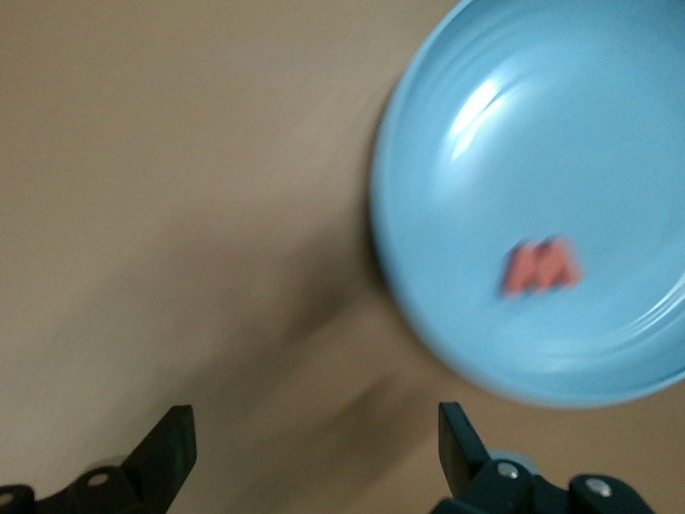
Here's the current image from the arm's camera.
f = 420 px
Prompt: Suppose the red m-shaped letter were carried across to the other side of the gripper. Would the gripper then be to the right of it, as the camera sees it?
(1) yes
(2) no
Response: 1

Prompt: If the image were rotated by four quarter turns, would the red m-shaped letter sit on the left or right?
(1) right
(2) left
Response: 1

